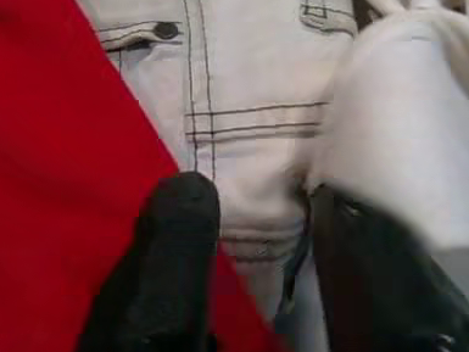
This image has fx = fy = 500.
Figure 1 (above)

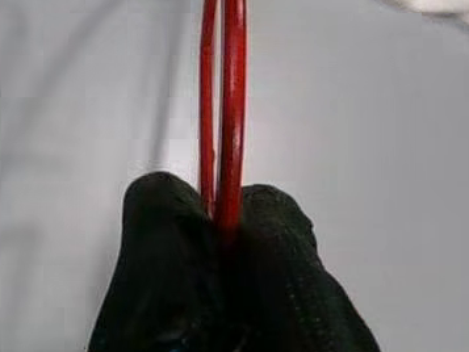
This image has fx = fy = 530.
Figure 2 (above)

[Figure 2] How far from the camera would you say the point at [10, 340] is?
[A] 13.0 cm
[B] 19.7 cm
A
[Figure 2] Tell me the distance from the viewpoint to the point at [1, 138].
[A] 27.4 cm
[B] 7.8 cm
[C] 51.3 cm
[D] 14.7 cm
D
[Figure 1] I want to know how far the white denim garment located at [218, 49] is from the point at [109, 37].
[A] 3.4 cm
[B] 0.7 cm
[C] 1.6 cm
A
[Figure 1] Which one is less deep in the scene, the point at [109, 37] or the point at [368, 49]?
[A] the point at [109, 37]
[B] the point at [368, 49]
B
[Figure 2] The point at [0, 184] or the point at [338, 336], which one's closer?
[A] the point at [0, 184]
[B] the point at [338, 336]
B
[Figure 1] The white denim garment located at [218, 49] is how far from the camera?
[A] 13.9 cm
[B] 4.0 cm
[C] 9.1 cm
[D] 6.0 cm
A
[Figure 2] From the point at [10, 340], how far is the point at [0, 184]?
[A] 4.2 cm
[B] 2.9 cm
A
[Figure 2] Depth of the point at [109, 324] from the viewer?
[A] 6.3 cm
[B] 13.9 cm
A
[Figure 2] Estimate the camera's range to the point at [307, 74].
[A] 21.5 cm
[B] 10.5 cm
A
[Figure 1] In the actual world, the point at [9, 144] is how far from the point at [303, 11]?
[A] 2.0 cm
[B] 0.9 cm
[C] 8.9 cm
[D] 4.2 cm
C
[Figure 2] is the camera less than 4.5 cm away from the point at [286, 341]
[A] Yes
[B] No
B
